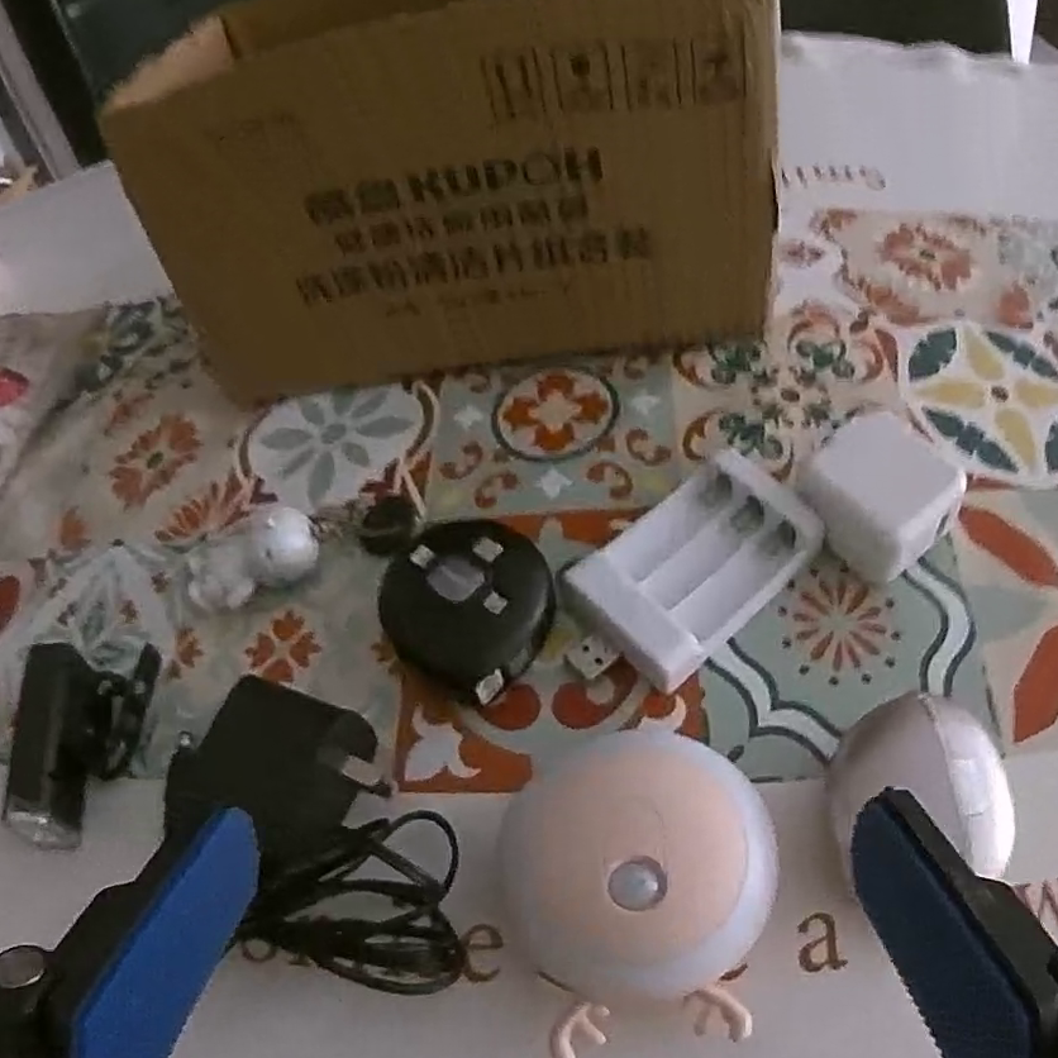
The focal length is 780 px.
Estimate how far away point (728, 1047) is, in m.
0.173
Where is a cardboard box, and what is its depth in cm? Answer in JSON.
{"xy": [465, 220], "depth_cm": 25.2}
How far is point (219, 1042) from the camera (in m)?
0.187
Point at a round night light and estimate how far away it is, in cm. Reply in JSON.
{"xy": [638, 885], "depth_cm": 17.0}
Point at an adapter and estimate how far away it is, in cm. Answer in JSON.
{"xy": [275, 752], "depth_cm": 20.5}
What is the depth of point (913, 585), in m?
0.236
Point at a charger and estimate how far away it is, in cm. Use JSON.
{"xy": [699, 581], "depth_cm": 23.9}
